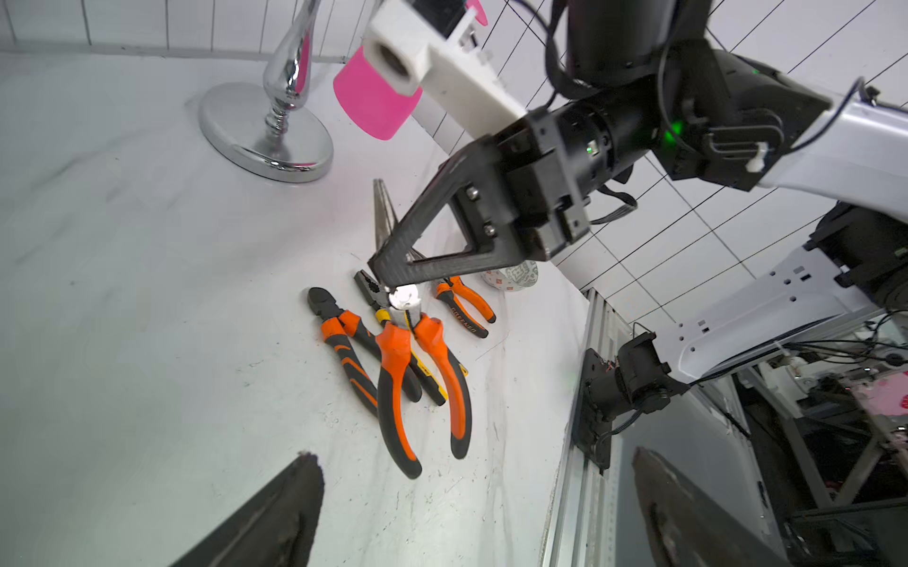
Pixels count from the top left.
| fingertip plane to the pliers located at column 342, row 323 (centimeters) | 22 |
| the pliers located at column 342, row 323 sideways correction (centimeters; use signs: + is right) | -13 |
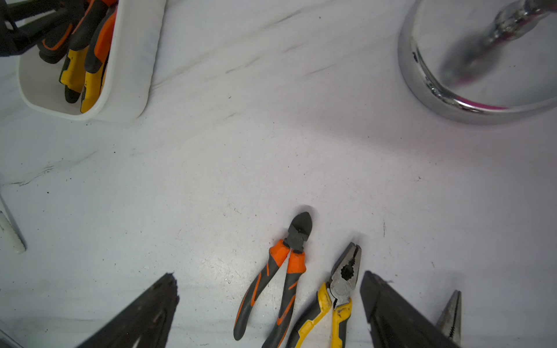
| fingertip plane to the white storage box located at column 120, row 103 (centimeters) | 18 |
| the white storage box sideways correction (centimeters; use signs: + is right) | -18 |
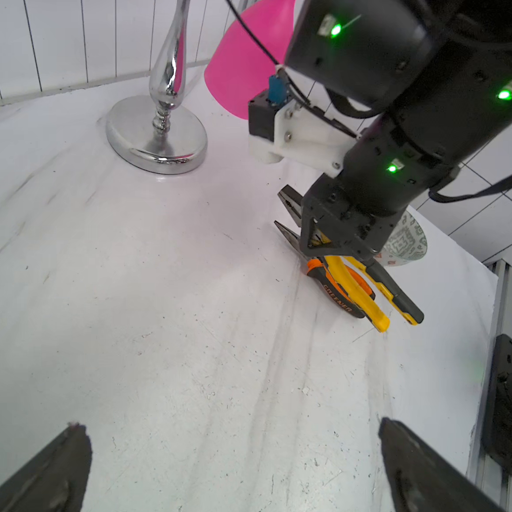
| fingertip plane to the pliers located at column 328, row 269 (centimeters) | 25 |
| the pliers located at column 328, row 269 sideways correction (centimeters; use signs: + is right) | 12 |
